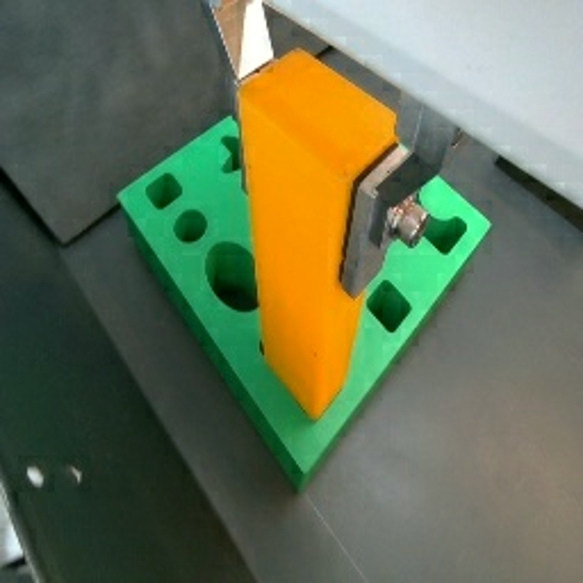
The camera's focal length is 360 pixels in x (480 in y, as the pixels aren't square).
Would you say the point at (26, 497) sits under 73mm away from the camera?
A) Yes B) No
B
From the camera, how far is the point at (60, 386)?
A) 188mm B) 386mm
A
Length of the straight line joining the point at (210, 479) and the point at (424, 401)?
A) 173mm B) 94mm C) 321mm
A
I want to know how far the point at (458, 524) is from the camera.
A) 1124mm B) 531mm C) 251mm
C
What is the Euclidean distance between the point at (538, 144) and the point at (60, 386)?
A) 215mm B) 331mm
A
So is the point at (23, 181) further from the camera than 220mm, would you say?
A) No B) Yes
B
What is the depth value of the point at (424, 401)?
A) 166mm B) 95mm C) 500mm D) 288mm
D
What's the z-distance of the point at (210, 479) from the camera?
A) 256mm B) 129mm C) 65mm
A
